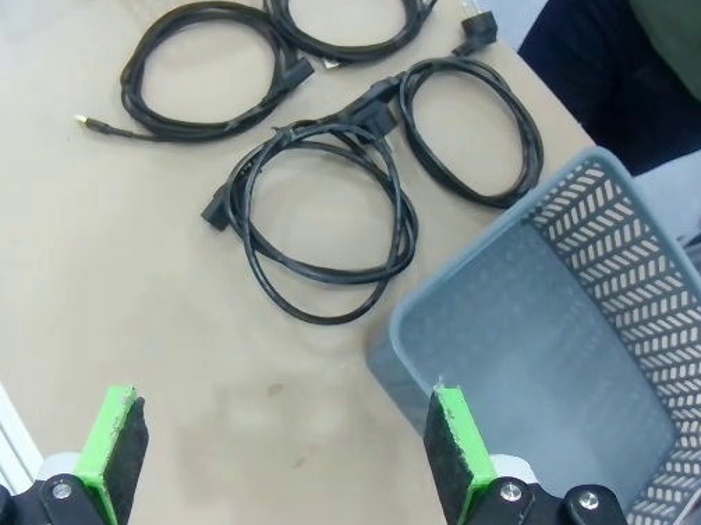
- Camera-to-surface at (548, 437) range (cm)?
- Approx. 39.6cm.
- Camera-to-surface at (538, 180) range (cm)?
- Approx. 45.0cm.
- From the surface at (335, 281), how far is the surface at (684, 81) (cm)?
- Approx. 61.0cm.
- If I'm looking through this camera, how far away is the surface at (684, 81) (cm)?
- Approx. 59.4cm.
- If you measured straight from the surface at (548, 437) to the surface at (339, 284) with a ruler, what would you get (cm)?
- Approx. 22.3cm.
